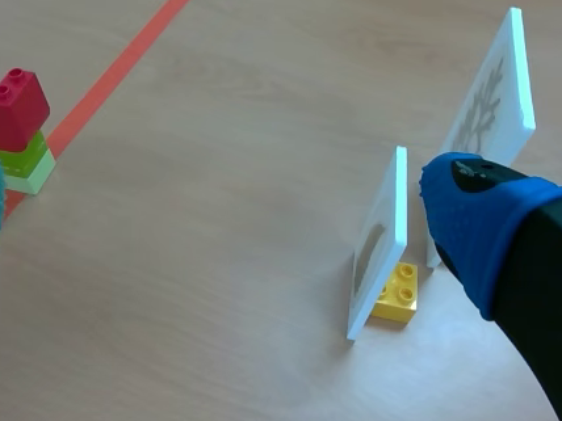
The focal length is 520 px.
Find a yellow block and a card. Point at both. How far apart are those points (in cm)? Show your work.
Yellow block: pixel (398, 299), depth ~ 31.6 cm
Card: pixel (380, 249), depth ~ 26.8 cm
Offset across the image ~ 4.5 cm
Depth offset = 31.6 - 26.8 = 4.8 cm
Total distance = sqrt(offset across the image**2 + depth offset**2) = sqrt(4.5**2 + 4.8**2) = 6.6 cm
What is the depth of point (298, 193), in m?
0.39
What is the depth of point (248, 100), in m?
0.46
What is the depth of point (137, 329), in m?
0.32
